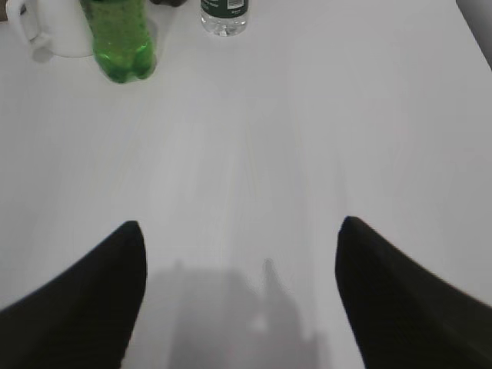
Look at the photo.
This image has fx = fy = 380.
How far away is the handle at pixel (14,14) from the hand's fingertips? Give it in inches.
It's 13 inches.
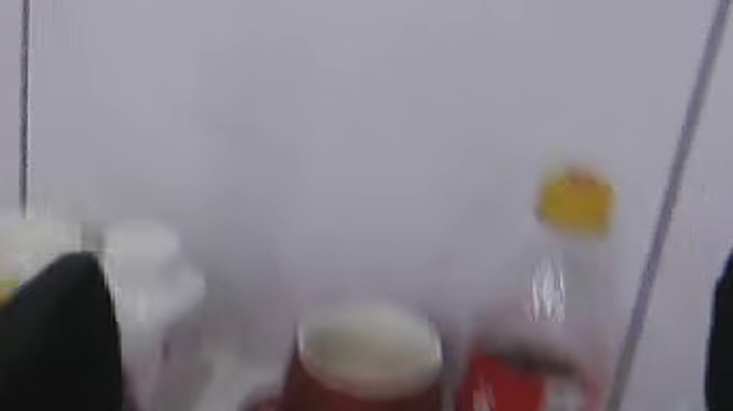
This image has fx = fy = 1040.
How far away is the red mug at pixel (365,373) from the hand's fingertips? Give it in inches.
It's 17 inches.
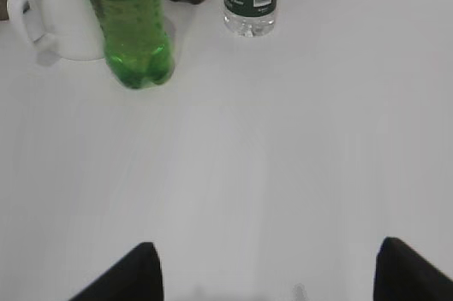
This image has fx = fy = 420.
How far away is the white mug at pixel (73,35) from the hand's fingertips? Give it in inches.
It's 14 inches.
